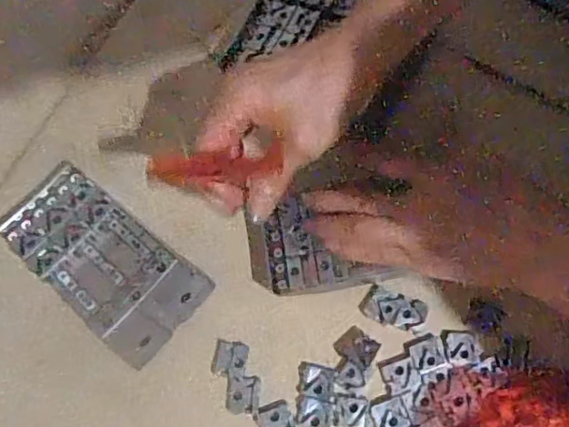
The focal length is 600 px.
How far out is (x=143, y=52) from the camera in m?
0.538

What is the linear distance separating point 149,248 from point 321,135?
0.164 metres

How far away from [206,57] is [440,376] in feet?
1.111

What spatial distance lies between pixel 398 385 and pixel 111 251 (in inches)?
9.42

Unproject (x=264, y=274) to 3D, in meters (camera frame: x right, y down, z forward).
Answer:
(-0.016, 0.050, 0.487)

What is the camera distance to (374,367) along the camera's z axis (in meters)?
0.465

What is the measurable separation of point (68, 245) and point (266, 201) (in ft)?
0.532

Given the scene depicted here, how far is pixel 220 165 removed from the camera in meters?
0.359

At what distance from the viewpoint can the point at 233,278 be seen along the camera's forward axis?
19.09 inches

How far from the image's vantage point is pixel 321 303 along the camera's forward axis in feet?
1.582

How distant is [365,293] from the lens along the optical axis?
0.480 m

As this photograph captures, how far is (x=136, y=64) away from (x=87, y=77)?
0.142ft

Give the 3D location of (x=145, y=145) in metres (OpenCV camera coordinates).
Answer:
(-0.120, -0.059, 0.520)

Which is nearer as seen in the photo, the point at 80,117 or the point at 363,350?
the point at 363,350

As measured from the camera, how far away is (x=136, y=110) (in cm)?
52.6

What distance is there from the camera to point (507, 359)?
18.34 inches

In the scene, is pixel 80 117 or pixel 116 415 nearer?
pixel 116 415

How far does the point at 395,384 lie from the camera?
46.1cm

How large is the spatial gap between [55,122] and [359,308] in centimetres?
30.1

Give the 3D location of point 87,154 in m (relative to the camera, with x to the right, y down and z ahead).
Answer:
(-0.166, -0.050, 0.510)
